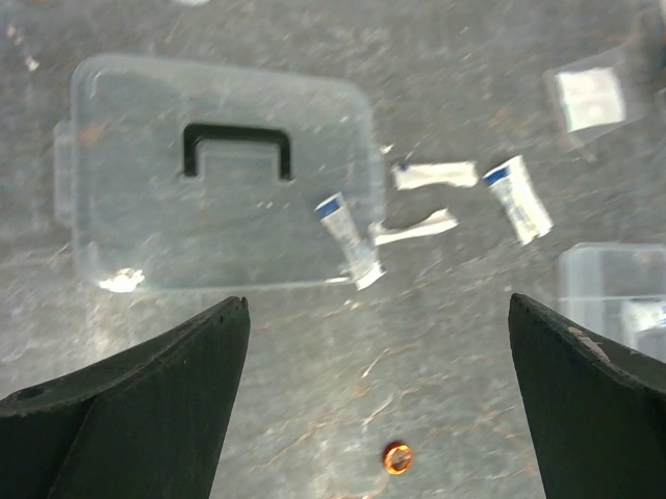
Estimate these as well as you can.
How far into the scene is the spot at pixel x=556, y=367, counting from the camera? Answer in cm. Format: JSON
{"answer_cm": 10}
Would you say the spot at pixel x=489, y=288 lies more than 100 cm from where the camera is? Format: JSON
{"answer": false}
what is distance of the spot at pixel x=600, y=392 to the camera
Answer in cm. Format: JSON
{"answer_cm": 8}
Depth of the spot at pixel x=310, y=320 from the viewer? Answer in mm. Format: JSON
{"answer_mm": 377}
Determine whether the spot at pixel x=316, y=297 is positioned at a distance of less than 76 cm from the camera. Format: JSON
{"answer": true}
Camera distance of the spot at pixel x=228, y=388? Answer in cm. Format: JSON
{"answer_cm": 13}
